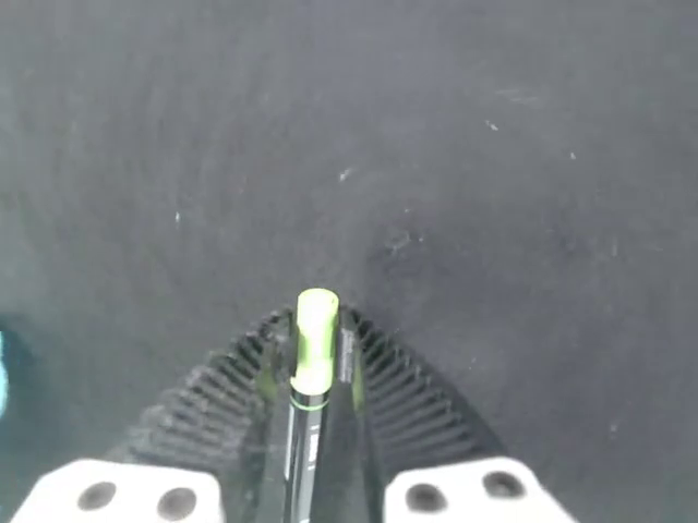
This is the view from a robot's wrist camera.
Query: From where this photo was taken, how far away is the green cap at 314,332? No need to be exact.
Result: 126 millimetres
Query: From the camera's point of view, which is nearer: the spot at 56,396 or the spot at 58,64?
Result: The spot at 58,64
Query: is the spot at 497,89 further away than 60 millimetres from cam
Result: Yes
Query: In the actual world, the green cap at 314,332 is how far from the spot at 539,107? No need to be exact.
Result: 91 millimetres
